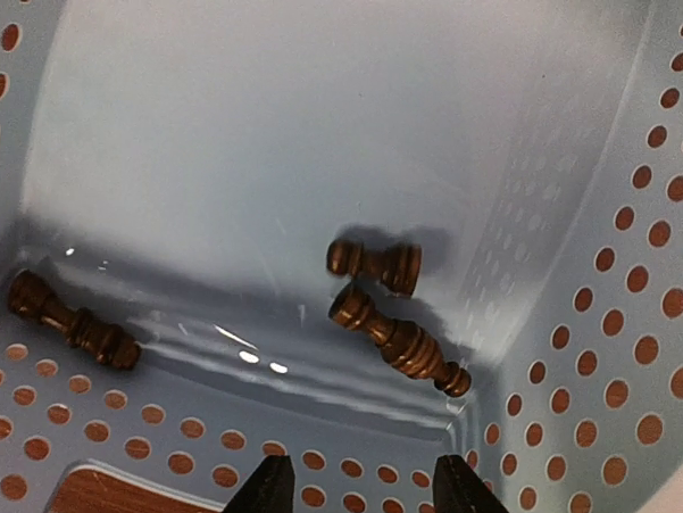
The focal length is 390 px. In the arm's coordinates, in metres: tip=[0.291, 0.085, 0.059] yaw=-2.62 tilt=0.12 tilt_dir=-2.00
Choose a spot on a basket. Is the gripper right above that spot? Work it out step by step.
Basket: at (185, 150)
Going straight down, the gripper lands at: (349, 376)
Error right in the image ≈ -0.046 m
Error up in the image ≈ 0.082 m
Image right, in the arm's axes = (cos(yaw), sin(yaw)) = (cos(-2.62), sin(-2.62)) = (-0.867, -0.498)
Image up, in the arm's axes = (-sin(yaw), cos(yaw)) = (0.498, -0.867)
Move = error right × image right + error up × image up = -0.046 × (-0.867, -0.498) + 0.082 × (0.498, -0.867) = (0.081, -0.048) m
Goal = tip + move = (0.291, 0.085) + (0.081, -0.048) = (0.372, 0.037) m
Distance to move = √(0.081² + (-0.048)²) = 0.094 m
Lined up (within 0.02 m)? 0.094 ≥ 0.02, so no
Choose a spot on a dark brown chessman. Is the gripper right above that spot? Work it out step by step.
Dark brown chessman: at (408, 347)
Going straight down, the gripper lands at: (349, 376)
Error right in the image ≈ 0.019 m
Error up in the image ≈ 0.015 m
Image right, in the arm's axes = (cos(yaw), sin(yaw)) = (cos(-2.62), sin(-2.62)) = (-0.867, -0.498)
Image up, in the arm's axes = (-sin(yaw), cos(yaw)) = (0.498, -0.867)
Move = error right × image right + error up × image up = 0.019 × (-0.867, -0.498) + 0.015 × (0.498, -0.867) = (-0.009, -0.022) m
Goal = tip + move = (0.291, 0.085) + (-0.009, -0.022) = (0.282, 0.063) m
Distance to move = √((-0.009)² + (-0.022)²) = 0.024 m
Lined up (within 0.02 m)? 0.024 ≥ 0.02, so no
